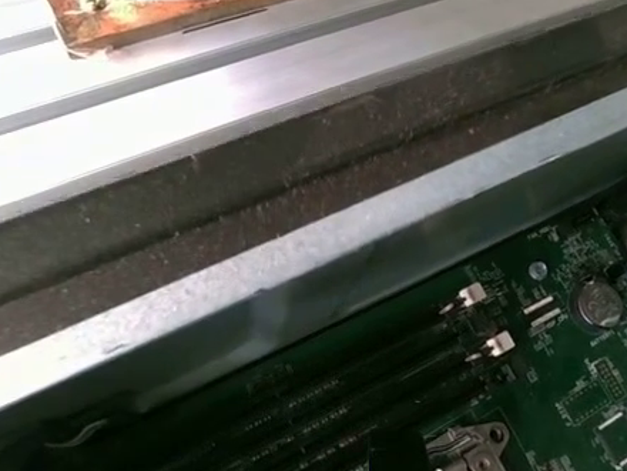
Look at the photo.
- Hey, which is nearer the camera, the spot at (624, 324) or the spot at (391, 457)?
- The spot at (391, 457)
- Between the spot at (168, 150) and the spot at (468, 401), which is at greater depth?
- The spot at (168, 150)
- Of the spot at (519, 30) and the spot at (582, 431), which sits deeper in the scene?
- The spot at (519, 30)
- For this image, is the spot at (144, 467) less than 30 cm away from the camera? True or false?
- True
